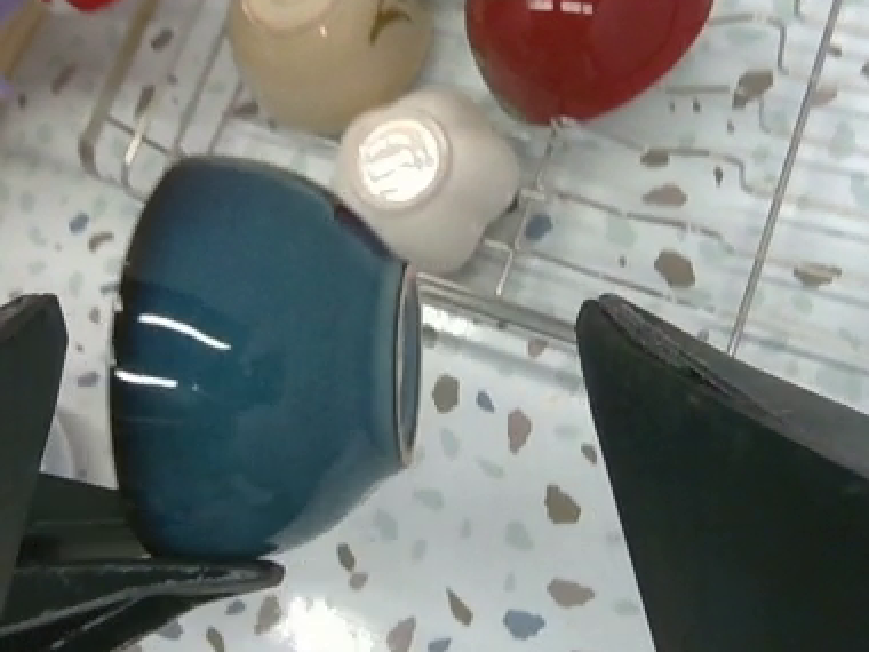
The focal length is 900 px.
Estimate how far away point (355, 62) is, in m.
0.469
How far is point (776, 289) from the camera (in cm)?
42.3
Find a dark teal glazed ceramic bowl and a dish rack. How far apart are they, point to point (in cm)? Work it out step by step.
Dark teal glazed ceramic bowl: at (268, 321), depth ≈ 22.5 cm
Dish rack: at (817, 195), depth ≈ 42.8 cm
Gap across the image ≈ 25.2 cm
Depth gap = 42.8 - 22.5 = 20.3 cm
Distance = √(gap across the image² + depth gap²) = √(25.2² + 20.3²) = 32.4 cm
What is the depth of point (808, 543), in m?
0.078
